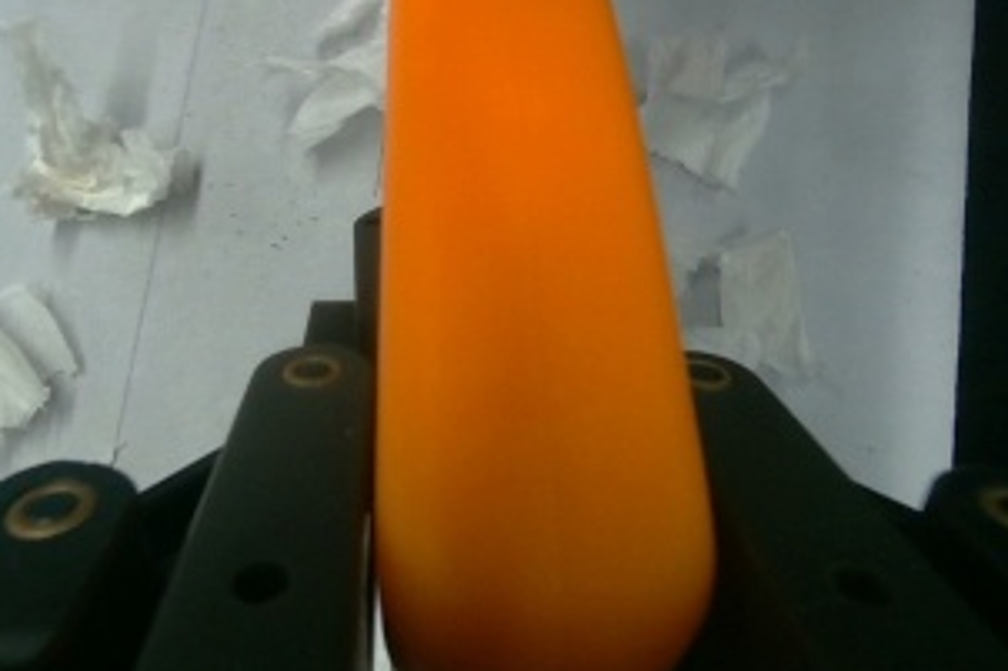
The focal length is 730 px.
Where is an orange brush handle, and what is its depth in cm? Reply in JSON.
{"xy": [542, 489], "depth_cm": 6.3}
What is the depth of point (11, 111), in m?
0.194
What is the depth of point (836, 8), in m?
0.188
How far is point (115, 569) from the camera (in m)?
0.061
